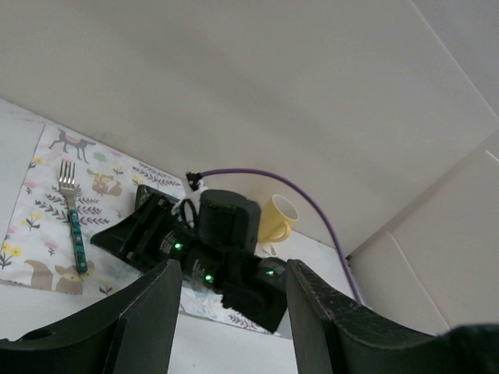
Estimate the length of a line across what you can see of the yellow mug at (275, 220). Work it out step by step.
Physical size ≈ 11.5 cm
Endpoints: (265, 242), (286, 200)
Size in the image = √((286 − 265)² + (242 − 200)²) = 47 px
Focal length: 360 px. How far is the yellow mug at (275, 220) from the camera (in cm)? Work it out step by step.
Depth = focal length × physical size ÷ size in the image = 360 × 11.5 ÷ 47 = 88.1 cm
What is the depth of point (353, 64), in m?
0.713
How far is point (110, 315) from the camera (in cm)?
8.7
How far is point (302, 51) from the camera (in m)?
0.673
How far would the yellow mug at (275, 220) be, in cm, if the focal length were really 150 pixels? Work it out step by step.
Depth = focal length × physical size ÷ size in the image = 150 × 11.5 ÷ 47 = 36.7 cm
